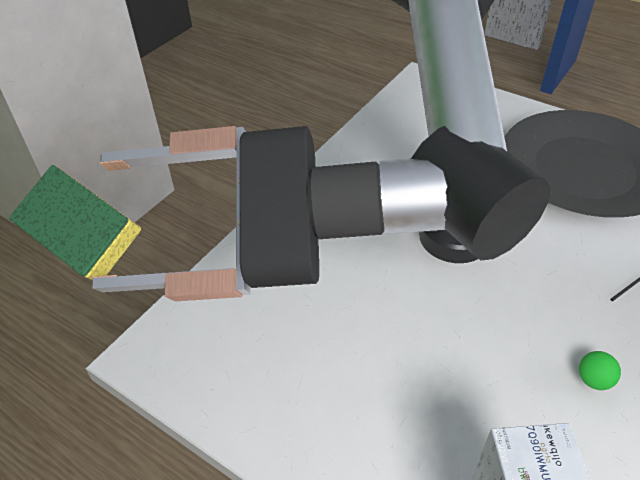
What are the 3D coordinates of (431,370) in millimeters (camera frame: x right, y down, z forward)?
(129, 151, 704)

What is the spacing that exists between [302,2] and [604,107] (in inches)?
57.63

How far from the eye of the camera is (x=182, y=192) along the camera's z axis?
200.2 centimetres

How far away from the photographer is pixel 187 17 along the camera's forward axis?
2724 mm

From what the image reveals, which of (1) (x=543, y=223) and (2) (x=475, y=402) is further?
(1) (x=543, y=223)

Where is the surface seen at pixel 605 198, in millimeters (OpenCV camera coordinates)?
(417, -61, 890)

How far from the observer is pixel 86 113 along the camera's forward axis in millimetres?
1580

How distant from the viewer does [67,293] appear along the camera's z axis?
171.9 cm

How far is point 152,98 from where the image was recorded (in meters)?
2.385

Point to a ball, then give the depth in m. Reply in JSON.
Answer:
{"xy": [599, 370], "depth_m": 0.656}

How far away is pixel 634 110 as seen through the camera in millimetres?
2261

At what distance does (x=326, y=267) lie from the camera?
32.10 inches

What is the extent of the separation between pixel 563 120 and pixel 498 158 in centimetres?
65.0

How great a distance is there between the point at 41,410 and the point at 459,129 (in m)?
1.371

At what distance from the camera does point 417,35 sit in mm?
506

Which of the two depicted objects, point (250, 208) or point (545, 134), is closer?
point (250, 208)

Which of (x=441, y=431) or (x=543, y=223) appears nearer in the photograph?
(x=441, y=431)

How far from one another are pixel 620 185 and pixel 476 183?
0.592 m
